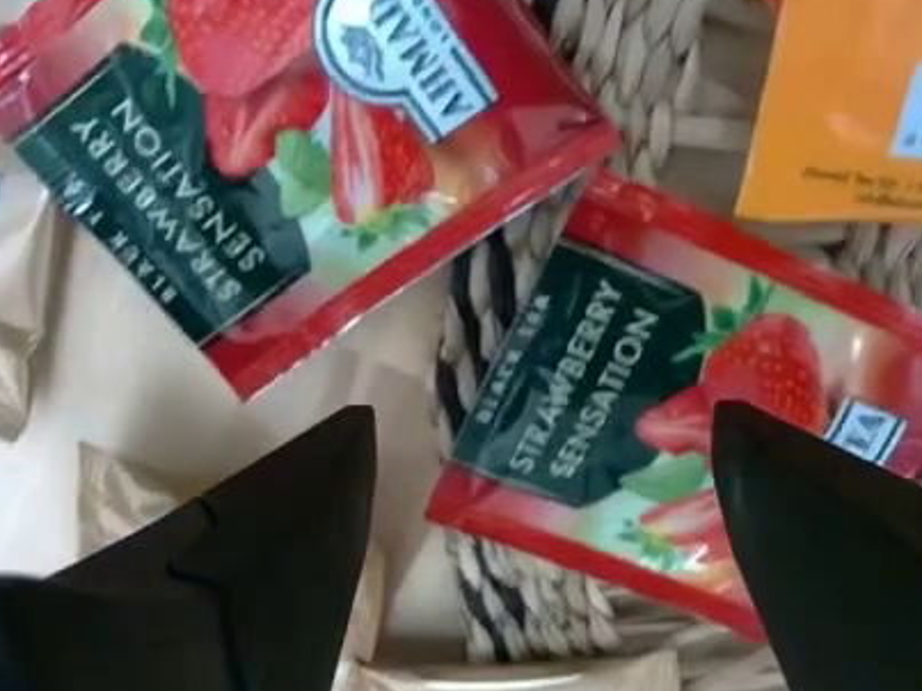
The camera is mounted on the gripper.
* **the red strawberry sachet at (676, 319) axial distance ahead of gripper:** 1.2 centimeters
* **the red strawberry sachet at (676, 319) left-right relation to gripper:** right
